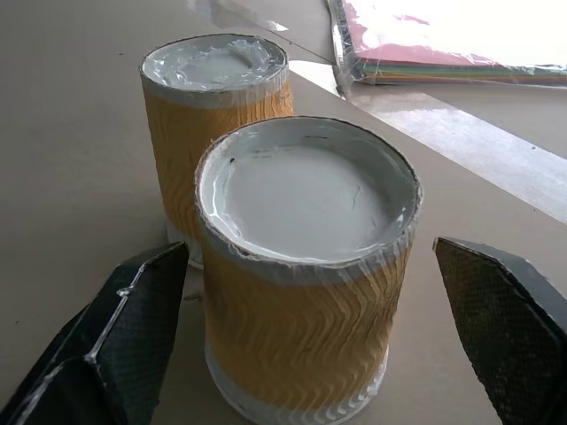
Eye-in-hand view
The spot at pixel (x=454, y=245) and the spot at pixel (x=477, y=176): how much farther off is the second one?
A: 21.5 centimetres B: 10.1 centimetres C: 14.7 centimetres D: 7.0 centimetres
B
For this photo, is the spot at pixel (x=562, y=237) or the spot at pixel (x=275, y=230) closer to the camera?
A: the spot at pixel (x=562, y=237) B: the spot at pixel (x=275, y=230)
B
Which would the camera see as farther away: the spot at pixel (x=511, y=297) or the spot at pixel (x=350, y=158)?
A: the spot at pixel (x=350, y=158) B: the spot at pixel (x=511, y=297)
A
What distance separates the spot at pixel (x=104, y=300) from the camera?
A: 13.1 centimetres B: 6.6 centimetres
B
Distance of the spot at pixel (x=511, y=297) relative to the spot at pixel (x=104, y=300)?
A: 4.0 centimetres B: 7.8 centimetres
B
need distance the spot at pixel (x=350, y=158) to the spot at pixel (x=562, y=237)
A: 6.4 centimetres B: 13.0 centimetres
B
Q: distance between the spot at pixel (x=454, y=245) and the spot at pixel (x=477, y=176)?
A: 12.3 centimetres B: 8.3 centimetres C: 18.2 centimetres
A
